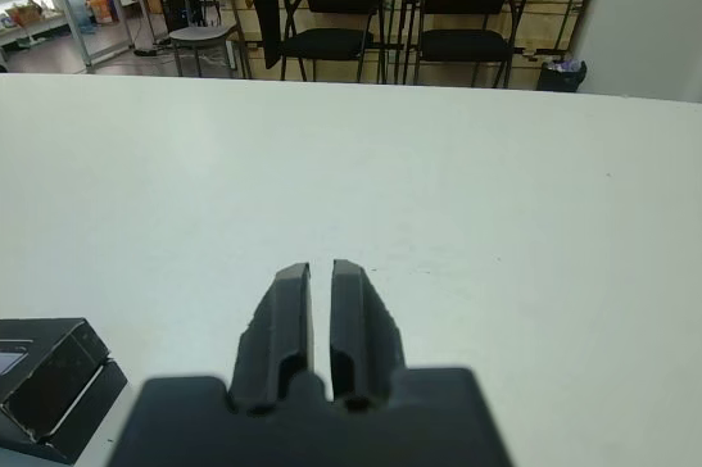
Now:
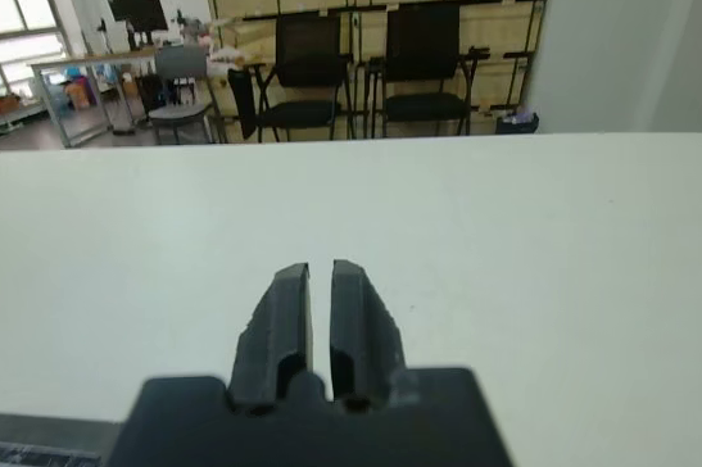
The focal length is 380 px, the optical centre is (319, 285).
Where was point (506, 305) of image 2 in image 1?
[463, 269]
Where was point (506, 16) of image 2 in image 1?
out of view
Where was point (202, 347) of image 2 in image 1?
[176, 282]
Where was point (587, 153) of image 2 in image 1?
[601, 117]
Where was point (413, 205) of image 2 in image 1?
[405, 161]
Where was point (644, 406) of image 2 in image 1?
[558, 373]
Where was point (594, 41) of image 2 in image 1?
out of view
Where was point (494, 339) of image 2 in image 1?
[441, 300]
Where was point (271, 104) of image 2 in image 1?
[298, 30]
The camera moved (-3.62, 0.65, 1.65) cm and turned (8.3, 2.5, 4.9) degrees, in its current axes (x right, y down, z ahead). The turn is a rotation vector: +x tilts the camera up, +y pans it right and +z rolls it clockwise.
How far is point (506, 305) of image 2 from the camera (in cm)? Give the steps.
Same point in image 1: (463, 269)
Lens distortion: small
Without the rotation = (463, 269) rotated by (-8.3, -2.5, -4.9) degrees = (445, 313)
Shift in x = 445 - 506 = -61 px
Pixels from centre = 445 - 319 = 126 px
Depth = (focal length × move right - pixels from centre × move ahead) / shift = (380 × (-3.62) - 126 × 1.65) / (-61) = (-1375.6 - 207.9) / (-61) = -1583.5 / (-61) = 26.0 cm
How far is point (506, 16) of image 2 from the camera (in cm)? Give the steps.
Same point in image 1: out of view, so can't triangulate
Depth ≈ 216.1 cm
